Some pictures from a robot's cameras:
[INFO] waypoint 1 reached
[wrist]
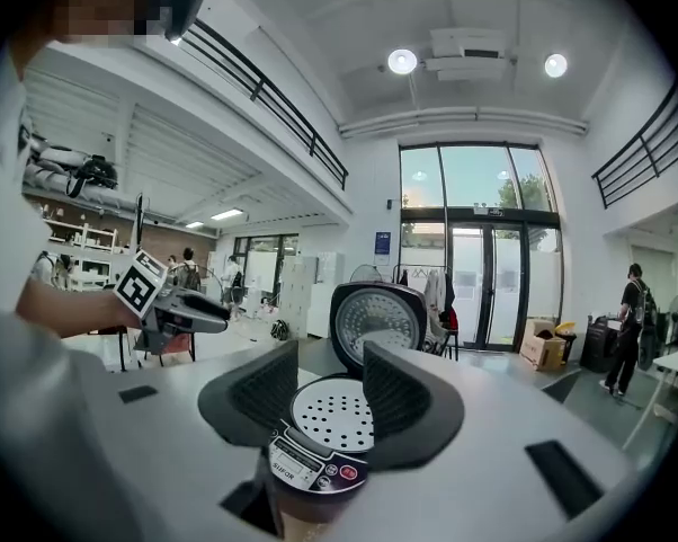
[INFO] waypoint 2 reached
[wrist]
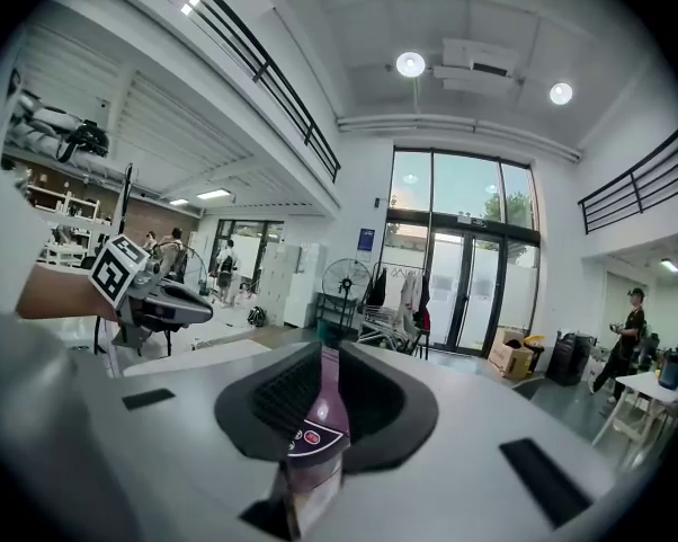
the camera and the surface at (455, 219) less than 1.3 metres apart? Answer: No.
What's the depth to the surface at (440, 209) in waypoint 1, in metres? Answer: Its depth is about 3.01 metres.
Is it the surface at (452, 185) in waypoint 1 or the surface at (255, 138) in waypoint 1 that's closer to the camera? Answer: The surface at (255, 138) in waypoint 1, I think.
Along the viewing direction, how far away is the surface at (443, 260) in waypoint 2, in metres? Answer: About 3.11 metres.
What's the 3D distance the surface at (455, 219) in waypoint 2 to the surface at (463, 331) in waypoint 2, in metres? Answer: Somewhere around 2.26 metres.
